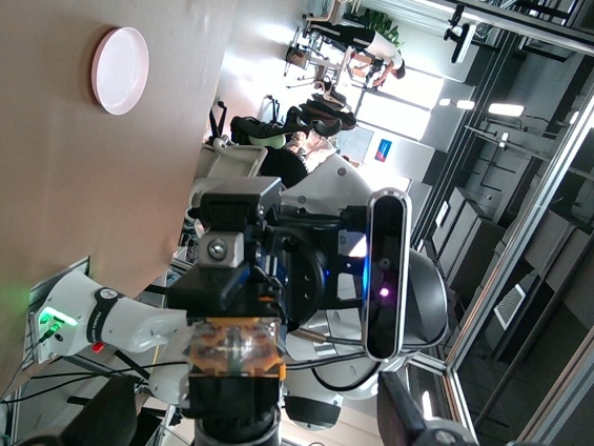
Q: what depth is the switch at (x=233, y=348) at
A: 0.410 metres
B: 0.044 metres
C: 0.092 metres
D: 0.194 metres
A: D
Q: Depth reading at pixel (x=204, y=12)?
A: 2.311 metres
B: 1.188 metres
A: B
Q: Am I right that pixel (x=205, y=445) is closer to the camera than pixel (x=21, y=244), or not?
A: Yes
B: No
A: A
